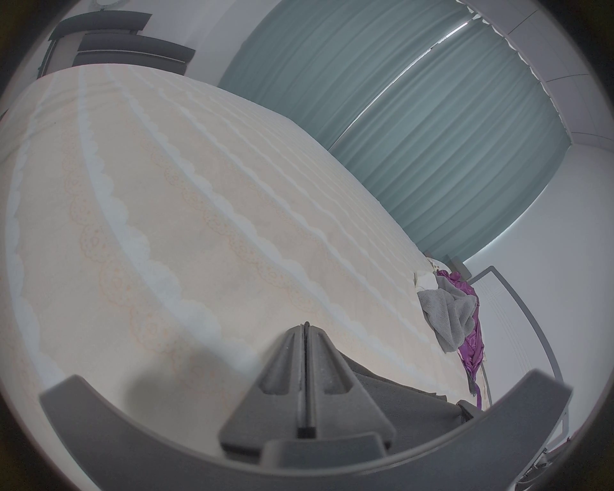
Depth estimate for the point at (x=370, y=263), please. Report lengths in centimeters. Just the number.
25.7
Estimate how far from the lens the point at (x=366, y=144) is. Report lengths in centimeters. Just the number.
123.1
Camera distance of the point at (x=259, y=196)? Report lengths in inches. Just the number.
6.8
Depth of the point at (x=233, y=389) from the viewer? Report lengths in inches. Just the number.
2.4
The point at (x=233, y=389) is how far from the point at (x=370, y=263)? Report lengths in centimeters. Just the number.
24.3
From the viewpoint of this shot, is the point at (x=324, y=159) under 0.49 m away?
No.
